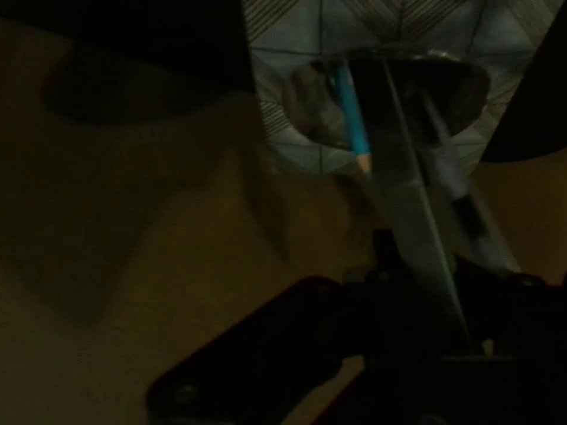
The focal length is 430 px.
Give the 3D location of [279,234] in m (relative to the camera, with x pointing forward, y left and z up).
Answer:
(0.308, 0.003, -0.015)

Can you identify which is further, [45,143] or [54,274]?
[45,143]

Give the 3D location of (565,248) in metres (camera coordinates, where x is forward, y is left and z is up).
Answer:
(0.403, -0.277, -0.035)

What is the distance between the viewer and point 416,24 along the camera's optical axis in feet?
0.473

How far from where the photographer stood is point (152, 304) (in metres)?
0.263

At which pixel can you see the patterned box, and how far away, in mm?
(348, 29), 148 mm

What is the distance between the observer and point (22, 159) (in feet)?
0.938

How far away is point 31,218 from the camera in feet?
0.886

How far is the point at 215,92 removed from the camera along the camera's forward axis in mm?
354

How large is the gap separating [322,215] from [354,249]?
0.035m

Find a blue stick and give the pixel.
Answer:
(351,112)

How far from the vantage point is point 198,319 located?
0.870 feet

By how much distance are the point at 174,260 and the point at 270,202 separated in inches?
3.13

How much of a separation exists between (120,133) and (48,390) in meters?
0.167

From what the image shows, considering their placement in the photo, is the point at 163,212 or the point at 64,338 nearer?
the point at 64,338

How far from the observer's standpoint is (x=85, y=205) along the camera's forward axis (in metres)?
0.282

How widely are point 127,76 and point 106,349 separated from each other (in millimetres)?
200

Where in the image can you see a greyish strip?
(460, 182)

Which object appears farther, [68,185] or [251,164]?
[251,164]

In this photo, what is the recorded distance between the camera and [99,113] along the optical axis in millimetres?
316
